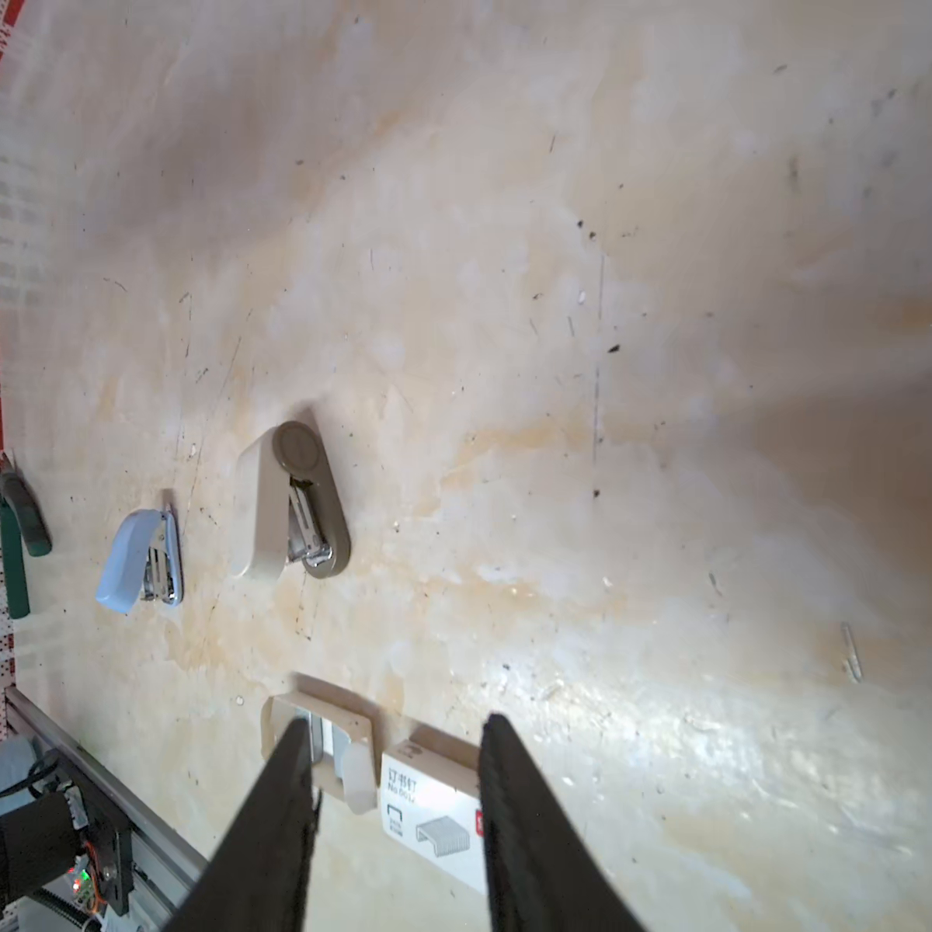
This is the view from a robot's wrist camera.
Suppose a depth sensor read the stapler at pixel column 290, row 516 as exactly as far away as the metal channel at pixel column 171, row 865, and the reading for the metal channel was accurate. Was the reading for the stapler too low or too high?
[A] too low
[B] too high
B
If y increases upward from the bottom of the image, is the y of the stapler minus the y of the metal channel negative or positive?
[A] negative
[B] positive
B
A helper must lay a rope straight from the camera to one object. Which requires the longest rope, the metal channel or the stapler?
[A] the stapler
[B] the metal channel
B
Starting at the middle of the photo, does the path to the metal channel head away from or towards the right border?
[A] away from
[B] towards
A
Assuming grippers parked at each side edge of the image and the closer one picks things up, will the left gripper pick up the metal channel?
[A] yes
[B] no
A
